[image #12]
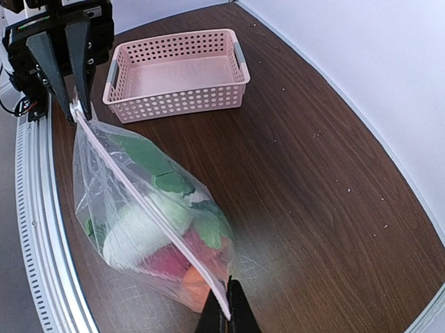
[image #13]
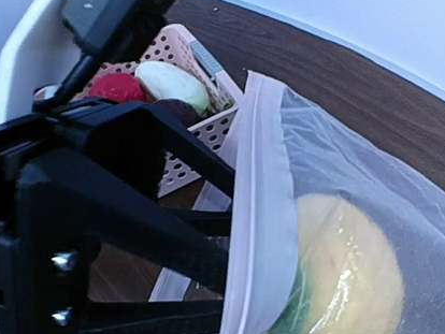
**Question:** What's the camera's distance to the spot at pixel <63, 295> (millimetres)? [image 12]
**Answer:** 320 mm

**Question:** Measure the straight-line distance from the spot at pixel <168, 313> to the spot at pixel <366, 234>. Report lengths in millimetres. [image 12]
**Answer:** 385 mm

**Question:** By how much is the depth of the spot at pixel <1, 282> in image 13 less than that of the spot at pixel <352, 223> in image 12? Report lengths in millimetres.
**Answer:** 309 mm

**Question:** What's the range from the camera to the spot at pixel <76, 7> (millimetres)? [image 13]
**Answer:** 97 mm

